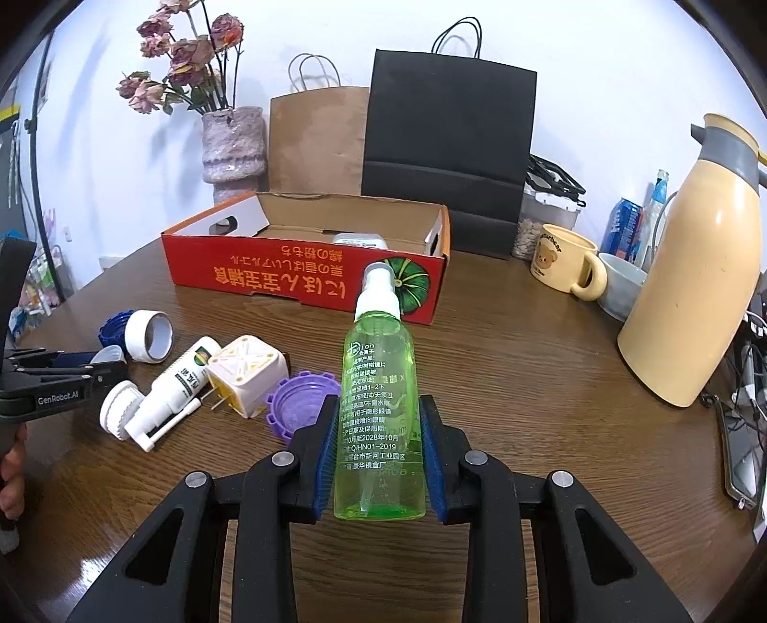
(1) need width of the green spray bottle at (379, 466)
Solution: approx. 2.8 centimetres
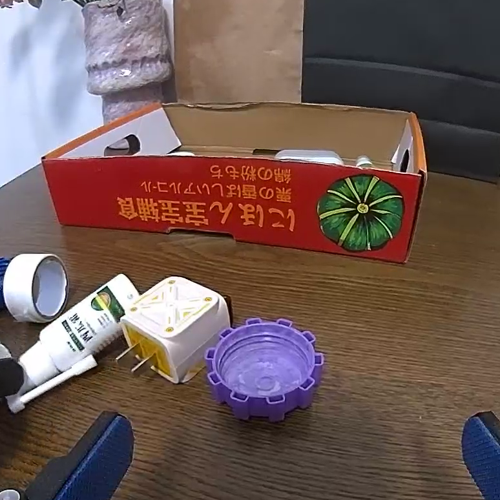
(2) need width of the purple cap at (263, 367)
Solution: approx. 5.1 centimetres
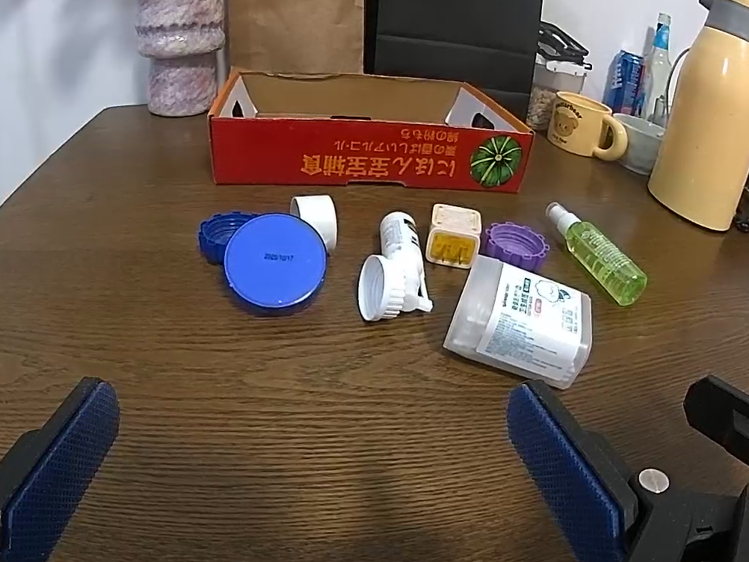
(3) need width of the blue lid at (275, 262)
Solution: approx. 6.3 centimetres
